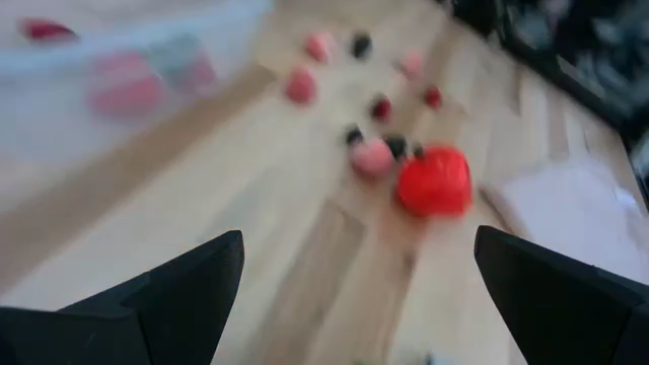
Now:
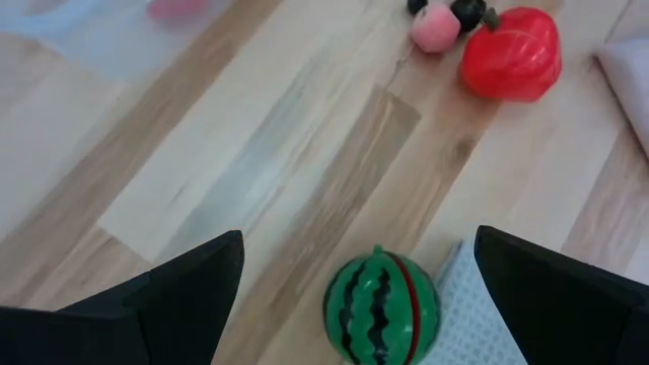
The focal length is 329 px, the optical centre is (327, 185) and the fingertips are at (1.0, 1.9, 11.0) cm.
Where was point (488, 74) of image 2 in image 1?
[424, 193]
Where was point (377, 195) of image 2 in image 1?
[338, 309]
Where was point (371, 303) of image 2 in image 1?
out of view
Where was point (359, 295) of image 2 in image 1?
out of view
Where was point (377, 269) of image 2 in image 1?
out of view
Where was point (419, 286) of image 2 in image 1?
out of view
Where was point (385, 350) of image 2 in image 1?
out of view
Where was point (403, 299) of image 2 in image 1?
out of view
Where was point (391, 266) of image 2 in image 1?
out of view
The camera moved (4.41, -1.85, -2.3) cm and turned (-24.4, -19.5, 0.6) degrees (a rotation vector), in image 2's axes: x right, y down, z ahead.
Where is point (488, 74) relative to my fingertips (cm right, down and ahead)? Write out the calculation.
Same point in image 1: (424, 193)
Lens distortion: small
With the camera's turn undone = (424, 193) rotated by (24.4, 19.5, -0.6) degrees = (584, 28)
Parallax in x = 584 - 488 = 96 px
Pixels from centre = 584 - 327 = 257 px
Depth = (focal length · move right - pixels from centre · move ahead) / parallax = (329 · 4.41 - 257 · (-2.3)) / 96 = (1450.89 - (-591.1)) / 96 = 2041.99 / 96 = 21.3 cm
Right of the camera = (x - centre x) · depth / focal length = (488 - 327) · 21.3 / 329 = 10.4 cm
Down from the camera = (y - centre y) · depth / focal length = (74 - 185) · 21.3 / 329 = -7.2 cm
From the fingertips = (right, down, depth) - fingertips = (10.4, -7.2, 21.3) - (1.0, 1.9, 11.0) = (9.4, -9.1, 10.3) cm
Between the fingers? no
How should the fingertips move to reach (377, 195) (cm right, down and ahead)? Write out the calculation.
Same point in image 1: (338, 309)
Lens distortion: small
With the camera's turn undone = (338, 309) rotated by (24.4, 19.5, -0.6) degrees = (454, 165)
Parallax in x = 454 - 377 = 77 px
Pixels from centre = 454 - 327 = 127 px
Depth = (focal length · move right - pixels from centre · move ahead) / parallax = (329 · 4.41 - 127 · (-2.3)) / 77 = (1450.89 - (-292.1)) / 77 = 1742.99 / 77 = 22.6 cm
Right of the camera = (x - centre x) · depth / focal length = (377 - 327) · 22.6 / 329 = 3.4 cm
Down from the camera = (y - centre y) · depth / focal length = (195 - 185) · 22.6 / 329 = 0.7 cm
From the fingertips = (right, down, depth) - fingertips = (3.4, 0.7, 22.6) - (1.0, 1.9, 11.0) = (2.4, -1.2, 11.6) cm
Between the fingers? no
